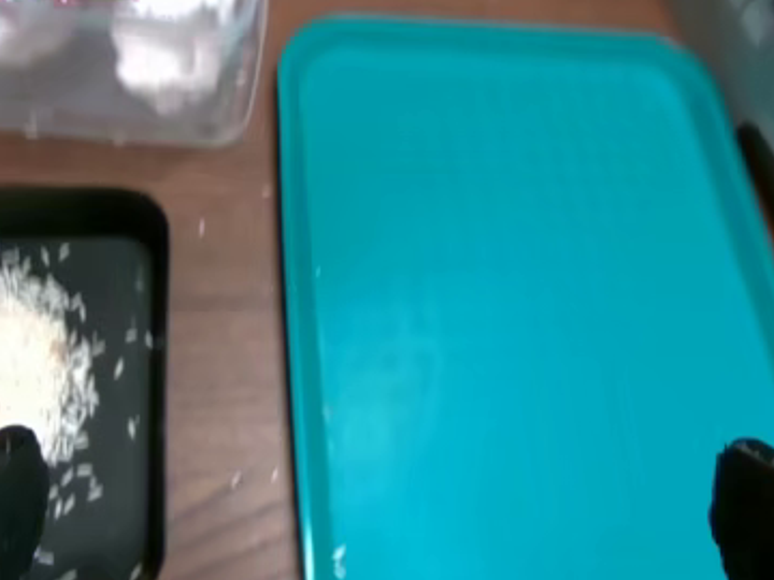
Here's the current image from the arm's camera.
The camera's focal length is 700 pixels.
- side-to-side offset of the teal tray @ (545, 338) from fingertips
- right: 91 mm
- what's the forward distance to the teal tray @ (545, 338) from the fingertips along the gripper's pointing direction
- 252 mm
